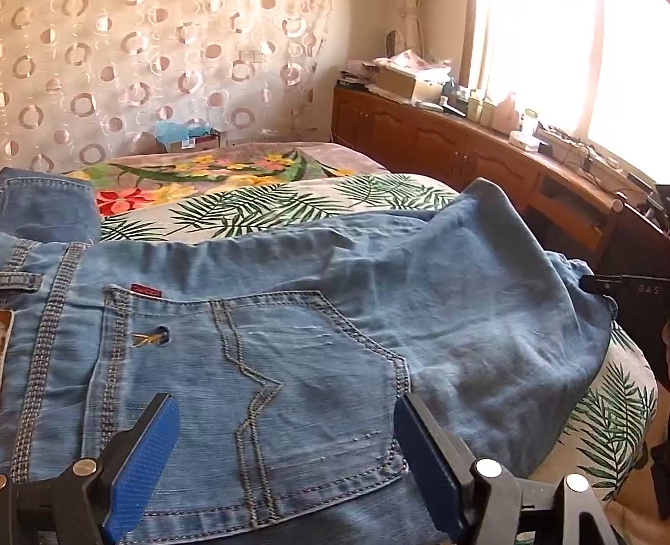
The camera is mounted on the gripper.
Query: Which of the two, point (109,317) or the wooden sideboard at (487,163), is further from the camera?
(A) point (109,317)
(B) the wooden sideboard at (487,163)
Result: B
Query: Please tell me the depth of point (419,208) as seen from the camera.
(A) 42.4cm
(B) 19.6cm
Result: A
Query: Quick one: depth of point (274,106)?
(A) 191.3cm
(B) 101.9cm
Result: A
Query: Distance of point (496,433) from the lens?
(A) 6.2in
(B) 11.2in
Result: A
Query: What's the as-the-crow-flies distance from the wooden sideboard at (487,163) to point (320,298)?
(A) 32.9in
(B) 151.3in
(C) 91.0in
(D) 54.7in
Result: D
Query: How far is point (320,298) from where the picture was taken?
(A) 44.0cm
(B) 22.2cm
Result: B
